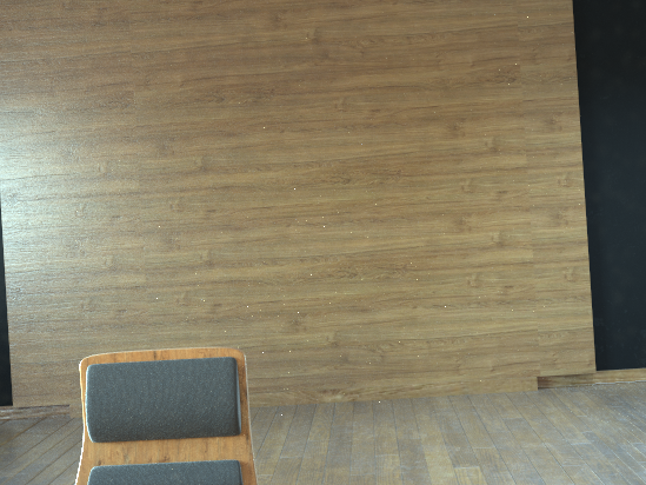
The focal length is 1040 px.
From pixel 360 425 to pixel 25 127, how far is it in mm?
3419

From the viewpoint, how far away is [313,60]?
7.86 metres

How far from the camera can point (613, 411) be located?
6897mm

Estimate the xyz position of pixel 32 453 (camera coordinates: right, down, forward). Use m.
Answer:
(-1.87, 1.36, 6.79)

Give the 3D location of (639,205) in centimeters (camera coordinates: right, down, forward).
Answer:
(241, -28, 789)

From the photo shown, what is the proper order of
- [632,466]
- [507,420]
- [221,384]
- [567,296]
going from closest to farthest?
[221,384] < [632,466] < [507,420] < [567,296]

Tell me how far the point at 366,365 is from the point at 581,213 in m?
1.99

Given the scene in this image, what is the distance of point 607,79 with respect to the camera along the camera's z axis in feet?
25.8

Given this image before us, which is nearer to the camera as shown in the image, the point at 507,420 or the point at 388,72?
the point at 507,420

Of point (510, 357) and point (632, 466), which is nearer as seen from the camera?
point (632, 466)

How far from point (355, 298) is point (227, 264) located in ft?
3.30

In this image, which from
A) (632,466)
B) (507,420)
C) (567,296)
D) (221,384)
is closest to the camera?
(221,384)

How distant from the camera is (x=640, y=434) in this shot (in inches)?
243

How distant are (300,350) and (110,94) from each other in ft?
7.94

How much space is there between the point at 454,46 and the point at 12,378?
4201 mm

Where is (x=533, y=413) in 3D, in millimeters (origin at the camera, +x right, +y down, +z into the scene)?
(1411, 1145, 6995)

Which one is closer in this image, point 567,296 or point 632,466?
point 632,466

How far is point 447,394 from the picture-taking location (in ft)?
25.8

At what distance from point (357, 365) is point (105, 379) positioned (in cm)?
553

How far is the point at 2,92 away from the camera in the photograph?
7963mm

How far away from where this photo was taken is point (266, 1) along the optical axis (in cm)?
787

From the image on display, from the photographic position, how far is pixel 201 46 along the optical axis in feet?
25.9

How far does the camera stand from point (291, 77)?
7.87m
